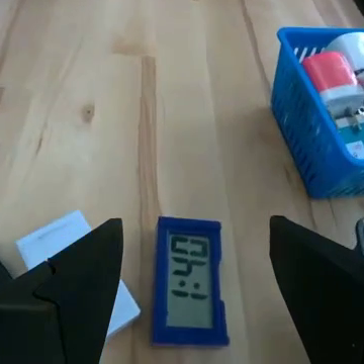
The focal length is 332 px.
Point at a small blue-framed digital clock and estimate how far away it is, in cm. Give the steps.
Position in the image: (189, 280)
Edge pixels: (190, 345), (192, 219)
Span in pixels = √((192 - 190)² + (345 - 219)²) = 126 px
Actual span ≈ 6.1 cm
Distance = focal length · actual span / span in pixels = 332 · 6.1 / 126 = 16.1 cm
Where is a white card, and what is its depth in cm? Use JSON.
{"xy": [53, 239], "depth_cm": 16.2}
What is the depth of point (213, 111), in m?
0.247
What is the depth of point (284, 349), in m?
0.162
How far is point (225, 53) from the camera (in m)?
0.289
